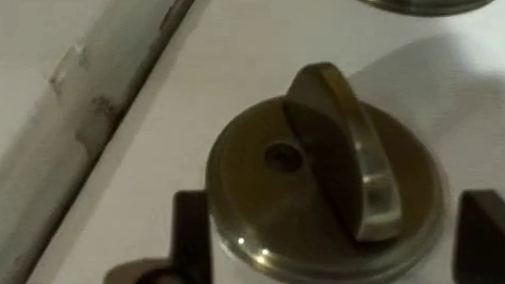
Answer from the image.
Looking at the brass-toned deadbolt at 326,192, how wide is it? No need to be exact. 6 cm
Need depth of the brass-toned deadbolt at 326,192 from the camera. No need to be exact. 20 cm
